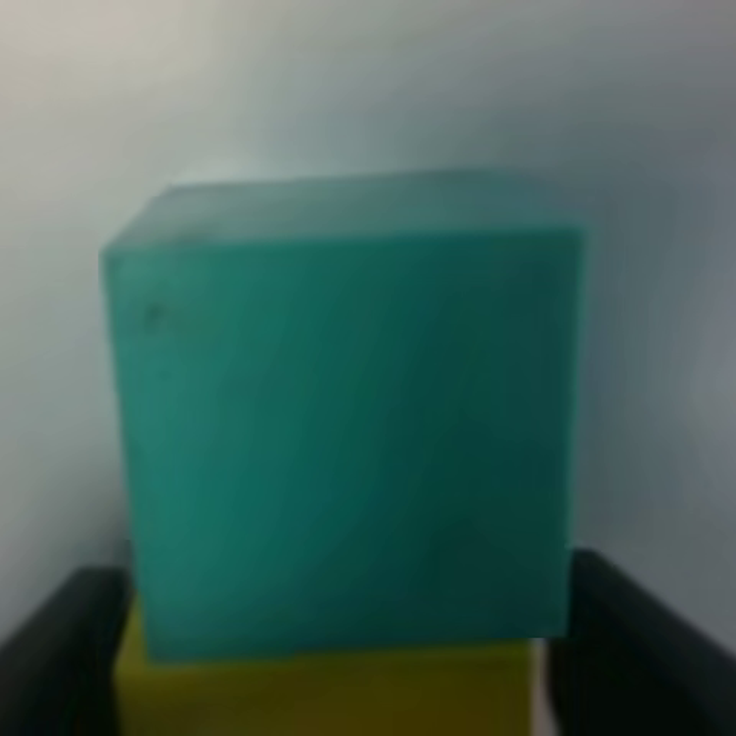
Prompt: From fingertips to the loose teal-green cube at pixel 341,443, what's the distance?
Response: Roughly 3.8 centimetres

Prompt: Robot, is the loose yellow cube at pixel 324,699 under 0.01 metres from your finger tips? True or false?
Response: False

